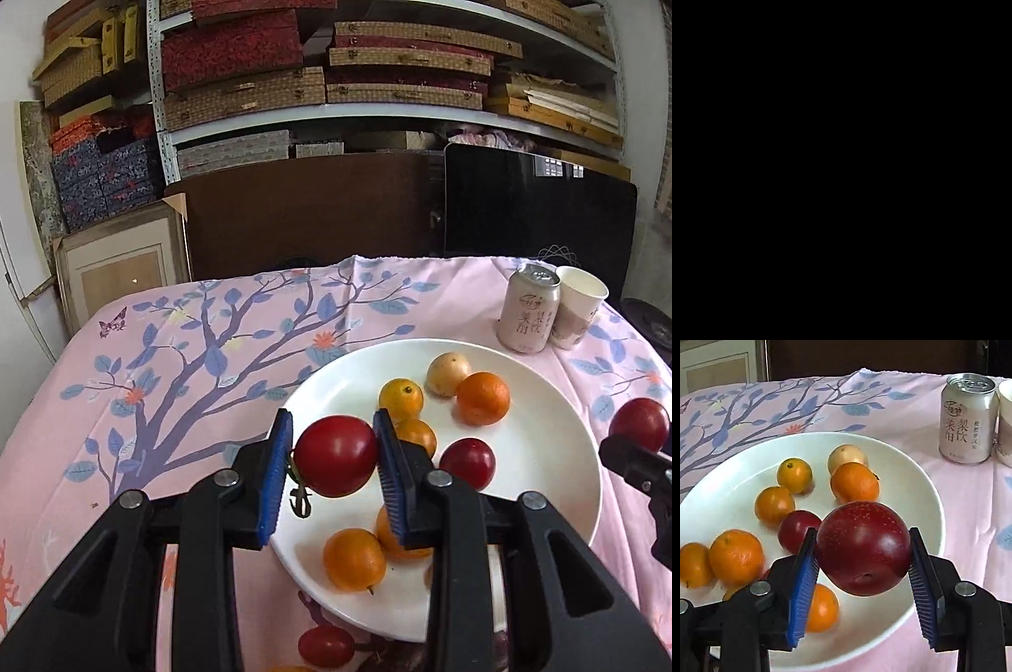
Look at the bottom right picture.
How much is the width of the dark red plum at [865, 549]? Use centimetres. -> About 3.6 centimetres.
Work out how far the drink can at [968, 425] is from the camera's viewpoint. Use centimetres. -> The depth is 27.6 centimetres.
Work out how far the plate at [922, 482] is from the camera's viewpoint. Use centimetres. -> The camera is 24.9 centimetres from the plate at [922, 482].
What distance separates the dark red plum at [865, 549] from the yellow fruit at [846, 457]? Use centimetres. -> I'd say 18.4 centimetres.
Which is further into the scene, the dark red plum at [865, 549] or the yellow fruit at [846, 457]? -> The yellow fruit is further away.
